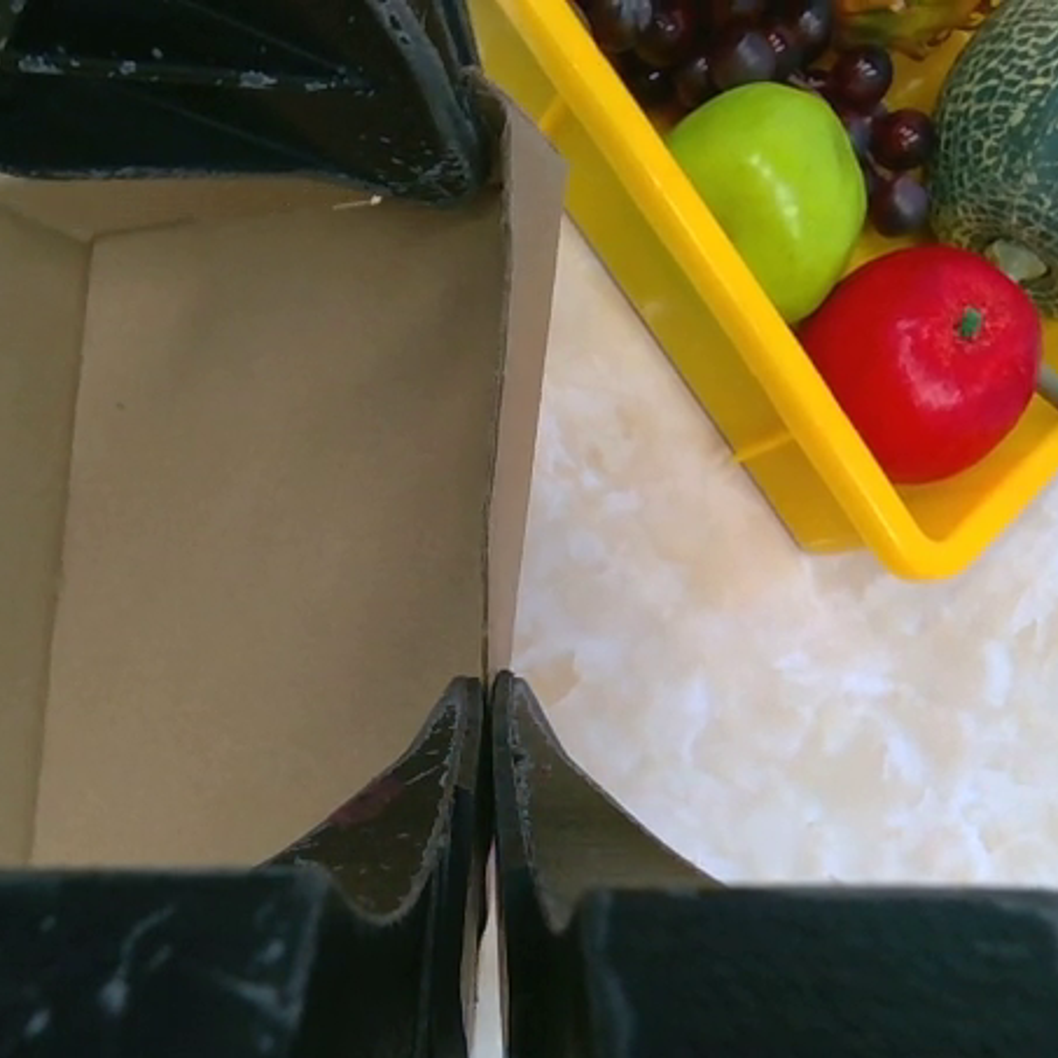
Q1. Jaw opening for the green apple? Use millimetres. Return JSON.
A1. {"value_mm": 46}

